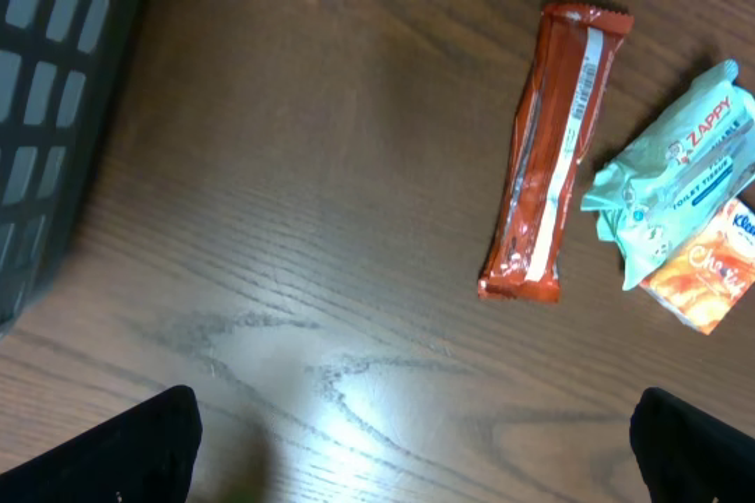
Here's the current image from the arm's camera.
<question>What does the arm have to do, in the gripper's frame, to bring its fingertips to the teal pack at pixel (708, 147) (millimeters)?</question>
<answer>165 millimetres to the right, 14 millimetres up and 183 millimetres forward to reach the teal pack.</answer>
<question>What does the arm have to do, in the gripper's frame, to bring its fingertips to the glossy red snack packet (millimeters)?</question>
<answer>Go 95 millimetres to the right, 73 millimetres up and 212 millimetres forward.</answer>
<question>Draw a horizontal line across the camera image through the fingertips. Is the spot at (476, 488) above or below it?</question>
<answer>The spot at (476, 488) appears below the fingertips in the camera image.</answer>
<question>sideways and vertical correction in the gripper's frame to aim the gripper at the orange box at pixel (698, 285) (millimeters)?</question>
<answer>Aligning the claw with the orange box at pixel (698, 285) in the end effector's frame takes 173 millimetres to the right and 66 millimetres down.</answer>
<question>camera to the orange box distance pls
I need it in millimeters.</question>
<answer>274 millimetres, roughly.</answer>
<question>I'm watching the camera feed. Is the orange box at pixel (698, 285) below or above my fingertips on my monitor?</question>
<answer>The orange box at pixel (698, 285) appears above the fingertips in the image.</answer>
